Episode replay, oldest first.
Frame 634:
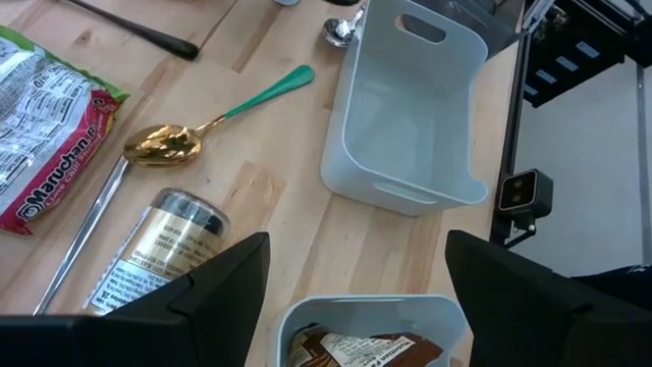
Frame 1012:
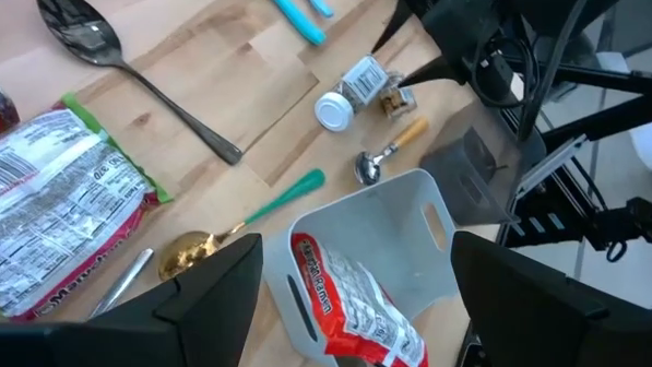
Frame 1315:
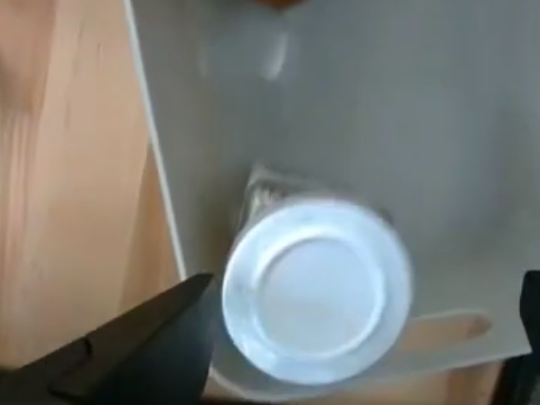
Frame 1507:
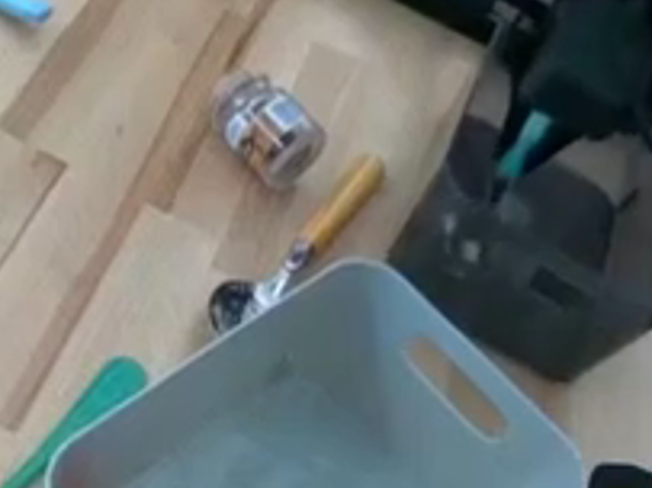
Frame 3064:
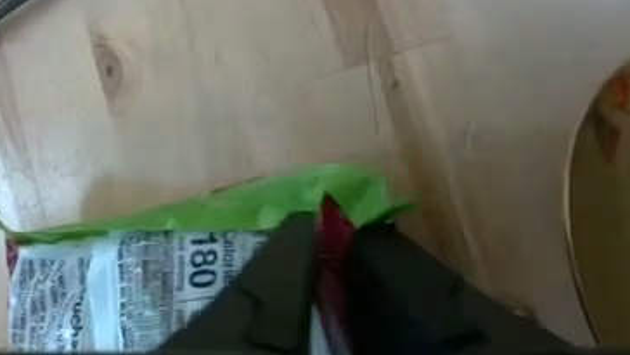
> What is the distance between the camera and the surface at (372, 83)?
About 119mm.
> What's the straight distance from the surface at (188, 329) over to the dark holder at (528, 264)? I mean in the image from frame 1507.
approx 169mm
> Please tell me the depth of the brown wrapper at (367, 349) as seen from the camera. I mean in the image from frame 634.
201mm or so.
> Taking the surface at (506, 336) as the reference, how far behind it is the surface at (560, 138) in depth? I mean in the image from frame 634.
My estimate is 1690mm.
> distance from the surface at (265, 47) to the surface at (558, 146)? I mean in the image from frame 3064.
The distance is about 64mm.
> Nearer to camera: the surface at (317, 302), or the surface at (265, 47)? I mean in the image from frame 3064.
That would be the surface at (317, 302).
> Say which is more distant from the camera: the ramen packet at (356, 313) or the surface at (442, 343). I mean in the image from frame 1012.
The surface at (442, 343) is further.
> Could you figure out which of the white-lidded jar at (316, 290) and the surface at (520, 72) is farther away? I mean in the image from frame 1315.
I'd go with the surface at (520, 72).
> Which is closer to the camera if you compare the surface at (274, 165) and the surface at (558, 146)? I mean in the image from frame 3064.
The surface at (558, 146), it seems.
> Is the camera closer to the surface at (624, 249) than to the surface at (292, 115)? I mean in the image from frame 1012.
no
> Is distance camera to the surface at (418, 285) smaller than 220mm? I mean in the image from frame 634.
no
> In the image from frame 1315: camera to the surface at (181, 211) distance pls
Somewhere near 147mm.
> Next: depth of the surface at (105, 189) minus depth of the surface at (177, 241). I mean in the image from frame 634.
Roughly 44mm.
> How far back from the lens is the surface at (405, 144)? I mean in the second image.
Depth: 493mm.
